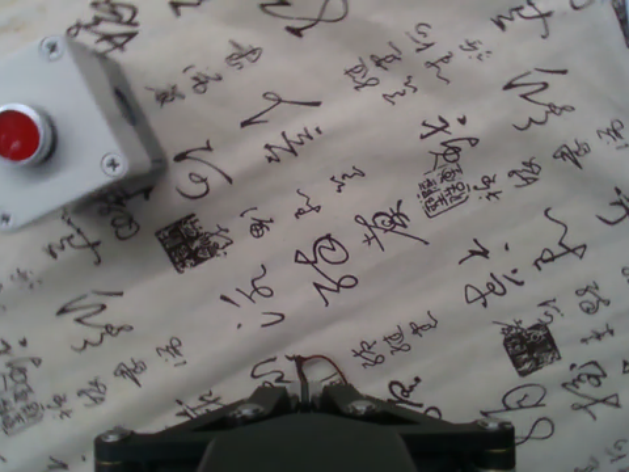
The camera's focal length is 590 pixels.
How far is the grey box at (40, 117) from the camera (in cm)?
27.0
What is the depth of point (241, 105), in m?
0.361
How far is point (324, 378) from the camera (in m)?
0.388
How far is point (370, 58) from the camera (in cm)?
35.6
